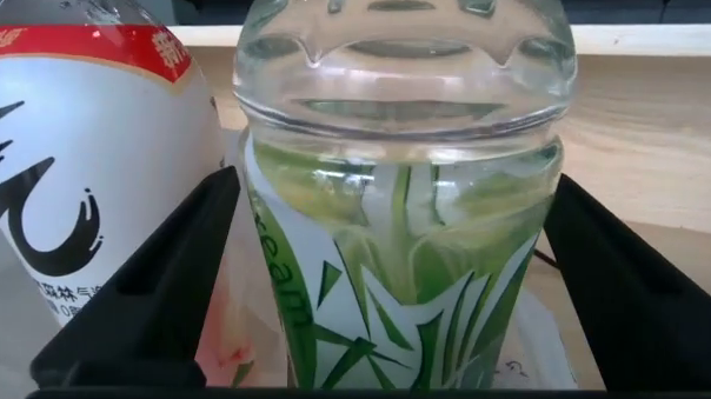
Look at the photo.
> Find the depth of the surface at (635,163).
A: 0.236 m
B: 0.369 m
B
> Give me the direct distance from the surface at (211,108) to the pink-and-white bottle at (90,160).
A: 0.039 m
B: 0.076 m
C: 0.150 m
A
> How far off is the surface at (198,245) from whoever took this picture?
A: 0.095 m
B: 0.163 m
A
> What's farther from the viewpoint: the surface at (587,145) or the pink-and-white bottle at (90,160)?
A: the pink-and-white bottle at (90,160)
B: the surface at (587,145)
B
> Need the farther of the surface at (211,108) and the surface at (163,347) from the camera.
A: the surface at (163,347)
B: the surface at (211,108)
B
